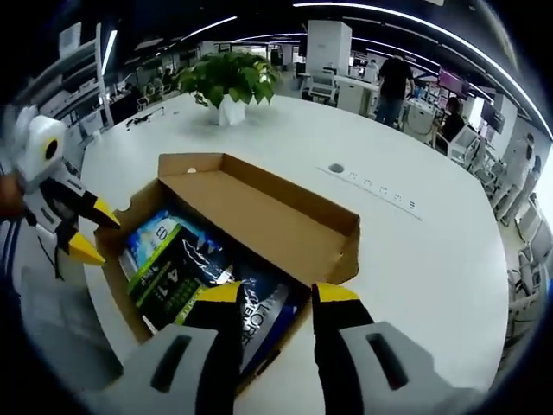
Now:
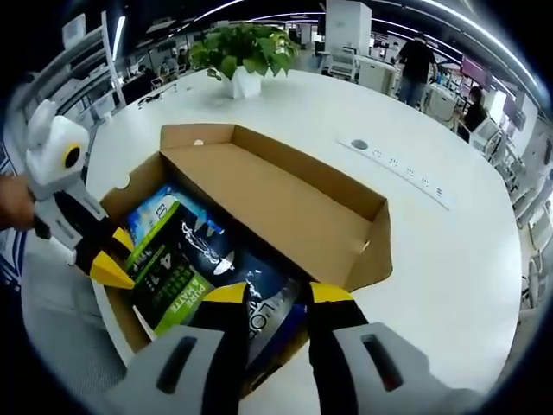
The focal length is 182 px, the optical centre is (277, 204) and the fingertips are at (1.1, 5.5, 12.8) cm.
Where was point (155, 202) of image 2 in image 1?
[154, 224]
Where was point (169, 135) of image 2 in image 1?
[166, 163]
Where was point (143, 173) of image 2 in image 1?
[143, 198]
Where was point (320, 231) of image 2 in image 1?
[302, 245]
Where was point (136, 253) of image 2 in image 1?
[144, 270]
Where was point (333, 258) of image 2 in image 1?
[314, 266]
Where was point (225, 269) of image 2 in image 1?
[225, 279]
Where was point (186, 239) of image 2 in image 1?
[189, 256]
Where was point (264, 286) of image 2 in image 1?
[260, 290]
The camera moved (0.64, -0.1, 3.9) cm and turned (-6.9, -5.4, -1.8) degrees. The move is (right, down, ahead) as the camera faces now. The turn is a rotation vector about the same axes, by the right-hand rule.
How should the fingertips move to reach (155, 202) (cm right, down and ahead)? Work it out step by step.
In image 1: (154, 224)
Lens distortion: too large to triangulate
Depth ≈ 23.8 cm
Right of the camera ≈ -19.0 cm
Down from the camera ≈ -0.2 cm
Offset = (right, down, depth) − fingertips = (-19.0, -0.2, 23.8) − (1.1, 5.5, 12.8) = (-20.1, -5.7, 11.0) cm
Between the fingers? no
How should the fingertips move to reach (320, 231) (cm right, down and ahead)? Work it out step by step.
In image 1: (302, 245)
Lens distortion: small
With the camera's turn undone = (302, 245) rotated by (6.9, 5.4, 1.8) degrees = (318, 224)
Parallax in y = 224 − 231 = -7 px, too small to triangulate
Depth ≈ 17.0 cm
Right of the camera = (x − centre x) × depth ÷ focal length = (320 − 277) × 17.0 ÷ 182 = 4.0 cm
Down from the camera = (y − centre y) × depth ÷ focal length = (231 − 204) × 17.0 ÷ 182 = 2.5 cm
Offset = (right, down, depth) − fingertips = (4.0, 2.5, 17.0) − (1.1, 5.5, 12.8) = (2.9, -3.0, 4.2) cm
Between the fingers? no
